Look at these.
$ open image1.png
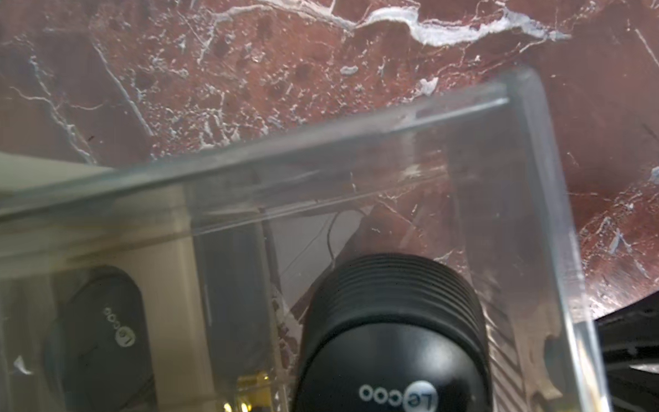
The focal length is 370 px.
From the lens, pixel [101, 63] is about 25.0 cm away.
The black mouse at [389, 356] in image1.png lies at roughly 9.4 cm from the camera.
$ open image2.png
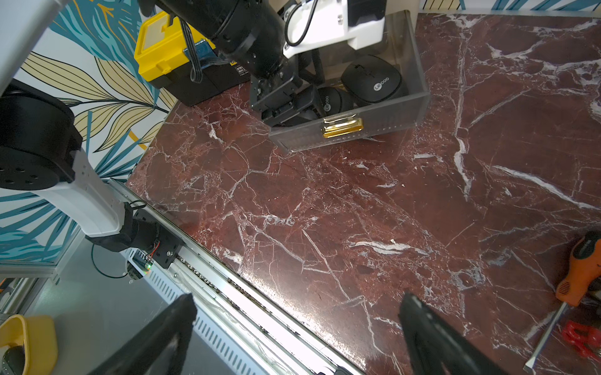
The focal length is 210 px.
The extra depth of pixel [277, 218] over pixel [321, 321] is 9.0 cm.
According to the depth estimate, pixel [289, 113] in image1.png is 22.5 cm from the camera.
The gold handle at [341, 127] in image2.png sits 25.9 cm from the camera.
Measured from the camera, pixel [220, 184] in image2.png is 54.6 cm away.
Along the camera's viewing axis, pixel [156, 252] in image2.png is 52.4 cm out.
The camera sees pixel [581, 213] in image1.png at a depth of 19.1 cm.
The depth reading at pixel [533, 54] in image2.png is 40.0 cm.
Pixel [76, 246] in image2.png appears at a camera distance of 64.2 cm.
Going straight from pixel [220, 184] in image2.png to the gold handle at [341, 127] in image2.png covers 38.6 cm.
